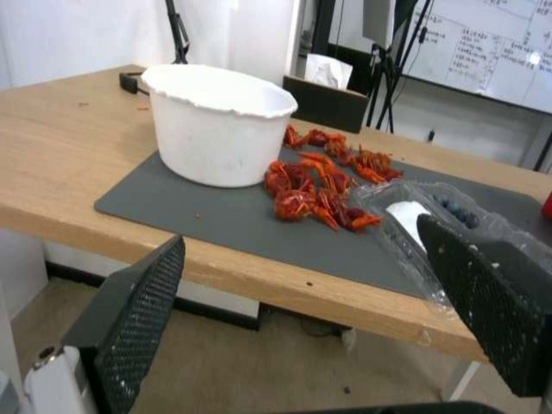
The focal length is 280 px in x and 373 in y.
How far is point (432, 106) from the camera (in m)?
2.767
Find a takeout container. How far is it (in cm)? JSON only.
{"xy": [221, 119], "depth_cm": 34.1}
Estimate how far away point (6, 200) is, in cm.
29.5
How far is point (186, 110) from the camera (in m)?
0.340
